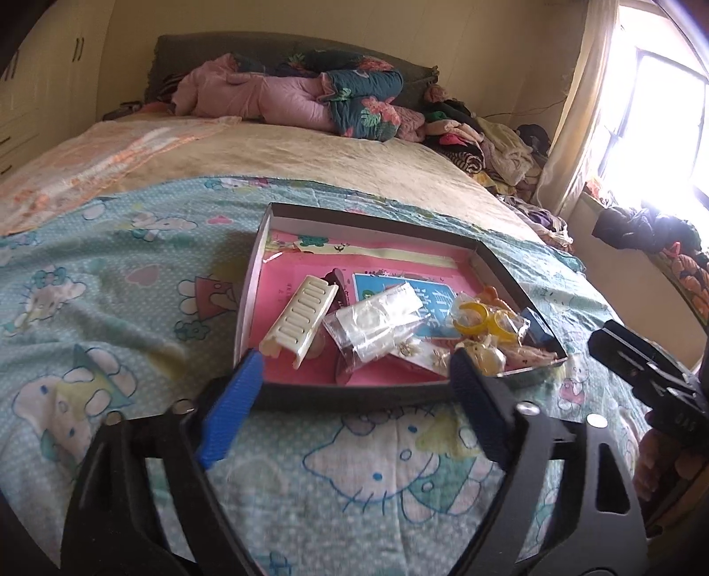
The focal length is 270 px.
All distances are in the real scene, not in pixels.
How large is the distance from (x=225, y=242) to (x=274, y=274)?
2.90 inches

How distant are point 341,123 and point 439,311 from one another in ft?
3.40

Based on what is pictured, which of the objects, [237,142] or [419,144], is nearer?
[237,142]

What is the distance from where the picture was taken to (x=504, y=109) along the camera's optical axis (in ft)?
6.33

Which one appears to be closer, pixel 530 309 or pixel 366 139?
pixel 530 309

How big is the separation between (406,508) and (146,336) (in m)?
0.21

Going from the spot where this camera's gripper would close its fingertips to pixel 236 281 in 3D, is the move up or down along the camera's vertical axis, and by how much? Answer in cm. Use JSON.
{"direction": "up", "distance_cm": 3.5}

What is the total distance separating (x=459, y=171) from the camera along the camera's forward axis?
105.4 centimetres

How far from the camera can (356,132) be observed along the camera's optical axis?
105.4cm

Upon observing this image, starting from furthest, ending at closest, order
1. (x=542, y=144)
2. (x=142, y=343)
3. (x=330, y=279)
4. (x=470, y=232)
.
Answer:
(x=542, y=144)
(x=470, y=232)
(x=330, y=279)
(x=142, y=343)

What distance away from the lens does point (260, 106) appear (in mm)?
939

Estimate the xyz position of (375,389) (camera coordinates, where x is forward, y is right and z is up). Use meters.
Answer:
(0.149, 0.013, -0.062)

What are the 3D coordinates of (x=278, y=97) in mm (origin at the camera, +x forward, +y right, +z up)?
(919, -312, 769)

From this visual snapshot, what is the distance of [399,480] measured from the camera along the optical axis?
136 mm

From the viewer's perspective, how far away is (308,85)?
3.195ft

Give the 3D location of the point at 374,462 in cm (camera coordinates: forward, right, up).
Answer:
(14.2, 1.3, -11.2)

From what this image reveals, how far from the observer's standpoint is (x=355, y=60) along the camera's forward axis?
3.573 ft

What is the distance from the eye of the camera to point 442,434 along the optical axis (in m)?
0.17

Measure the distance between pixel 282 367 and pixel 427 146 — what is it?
1.76 metres

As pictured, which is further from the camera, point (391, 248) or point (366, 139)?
point (366, 139)

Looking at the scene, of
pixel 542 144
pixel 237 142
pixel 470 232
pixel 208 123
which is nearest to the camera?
pixel 470 232

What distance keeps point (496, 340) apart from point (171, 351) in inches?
10.32

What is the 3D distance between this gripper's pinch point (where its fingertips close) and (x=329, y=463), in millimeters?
75

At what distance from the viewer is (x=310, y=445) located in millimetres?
142

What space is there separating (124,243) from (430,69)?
7.543 ft

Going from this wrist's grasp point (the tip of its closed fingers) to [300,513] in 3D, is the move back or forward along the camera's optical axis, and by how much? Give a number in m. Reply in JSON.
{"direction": "back", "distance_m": 0.023}

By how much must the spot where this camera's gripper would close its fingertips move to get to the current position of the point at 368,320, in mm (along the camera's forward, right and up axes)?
(59, 10, 8)
